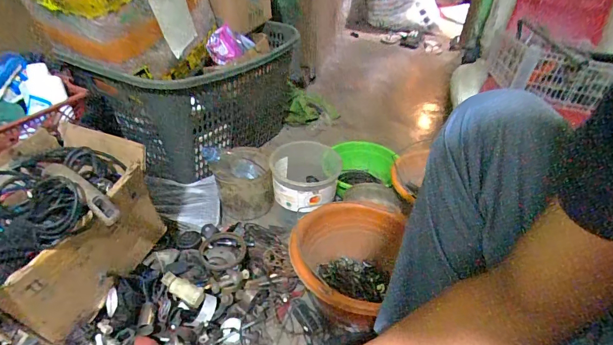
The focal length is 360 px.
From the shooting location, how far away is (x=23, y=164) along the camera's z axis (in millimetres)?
581

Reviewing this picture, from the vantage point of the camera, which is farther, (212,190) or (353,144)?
(353,144)

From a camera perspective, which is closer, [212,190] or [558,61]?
[212,190]

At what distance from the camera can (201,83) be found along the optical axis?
774 millimetres

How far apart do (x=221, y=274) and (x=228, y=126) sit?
408 millimetres

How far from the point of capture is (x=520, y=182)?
1.256ft

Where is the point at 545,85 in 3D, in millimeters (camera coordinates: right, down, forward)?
(702, -256, 1053)

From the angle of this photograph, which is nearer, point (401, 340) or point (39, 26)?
point (401, 340)

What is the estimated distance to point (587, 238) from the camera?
347 millimetres

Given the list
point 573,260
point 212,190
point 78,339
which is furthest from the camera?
point 212,190

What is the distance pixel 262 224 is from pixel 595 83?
1.006m

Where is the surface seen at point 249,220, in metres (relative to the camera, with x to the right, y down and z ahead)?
(-0.142, 0.119, 0.893)

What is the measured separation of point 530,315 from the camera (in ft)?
1.183

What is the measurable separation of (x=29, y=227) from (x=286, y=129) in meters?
0.827

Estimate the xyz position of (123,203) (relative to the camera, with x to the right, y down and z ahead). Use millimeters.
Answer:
(-319, 54, 624)

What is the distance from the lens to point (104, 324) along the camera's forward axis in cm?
60.6

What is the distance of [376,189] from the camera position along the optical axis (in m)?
0.867

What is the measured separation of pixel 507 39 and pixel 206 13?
3.583 feet

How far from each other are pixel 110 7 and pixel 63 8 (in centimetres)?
7.6

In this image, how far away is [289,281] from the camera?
2.391 ft

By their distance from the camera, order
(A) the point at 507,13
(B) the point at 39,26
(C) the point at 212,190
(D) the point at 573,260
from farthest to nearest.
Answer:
(A) the point at 507,13 > (C) the point at 212,190 > (B) the point at 39,26 > (D) the point at 573,260

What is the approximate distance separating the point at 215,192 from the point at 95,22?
0.442 metres

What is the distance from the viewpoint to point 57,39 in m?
0.719
